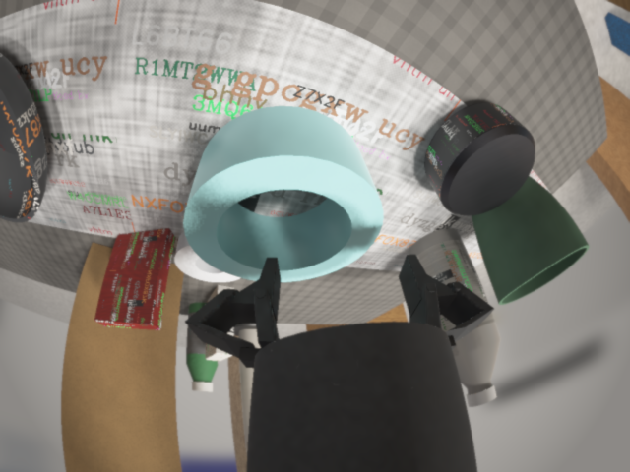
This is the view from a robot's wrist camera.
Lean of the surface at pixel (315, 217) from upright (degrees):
0
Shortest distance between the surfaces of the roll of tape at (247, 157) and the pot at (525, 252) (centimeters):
12.3
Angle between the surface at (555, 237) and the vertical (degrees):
2
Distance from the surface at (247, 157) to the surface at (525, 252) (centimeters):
20.4
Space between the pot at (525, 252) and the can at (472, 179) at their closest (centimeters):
1.6
